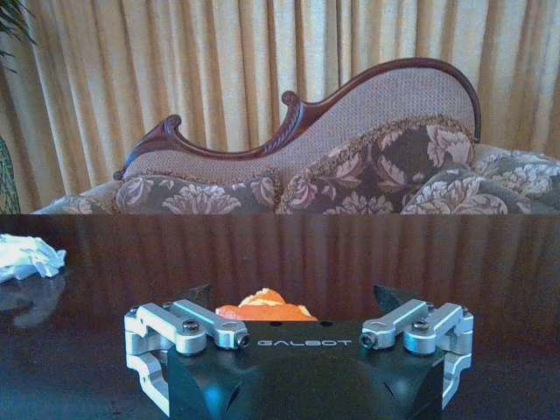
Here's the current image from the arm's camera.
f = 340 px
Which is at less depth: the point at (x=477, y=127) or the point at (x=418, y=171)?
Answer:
The point at (x=418, y=171).
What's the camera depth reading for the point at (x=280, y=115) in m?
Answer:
About 2.03 m.
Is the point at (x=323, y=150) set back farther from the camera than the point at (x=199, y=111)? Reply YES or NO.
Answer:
NO.
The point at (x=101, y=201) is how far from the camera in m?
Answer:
About 1.43 m.
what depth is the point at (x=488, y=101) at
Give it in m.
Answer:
About 1.89 m.
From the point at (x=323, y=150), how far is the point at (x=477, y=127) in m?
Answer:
About 0.65 m.
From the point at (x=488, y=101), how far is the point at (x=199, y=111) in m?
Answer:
About 1.66 m.
